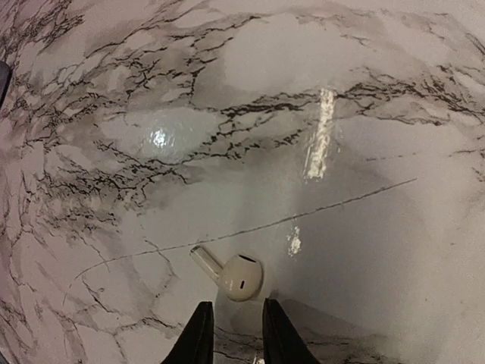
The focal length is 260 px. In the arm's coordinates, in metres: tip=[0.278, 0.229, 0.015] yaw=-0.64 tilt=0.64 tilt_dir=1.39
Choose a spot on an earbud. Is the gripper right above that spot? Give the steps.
Earbud: at (239, 278)
Where the gripper would land: (243, 306)
Gap right in the picture ≈ -0.001 m
Gap up in the picture ≈ 0.013 m
Picture right, in the arm's axes = (cos(yaw), sin(yaw)) = (cos(-0.64), sin(-0.64)) = (0.802, -0.597)
Picture up, in the arm's axes = (-sin(yaw), cos(yaw)) = (0.597, 0.802)
Move = gap right × picture right + gap up × picture up = -0.001 × (0.802, -0.597) + 0.013 × (0.597, 0.802) = (0.007, 0.011) m
Target = tip + move = (0.278, 0.229) + (0.007, 0.011) = (0.285, 0.240) m
Length of the move = √(0.007² + 0.011²) = 0.013 m
Lined up (within 0.02 m)? 0.013 < 0.02, so yes
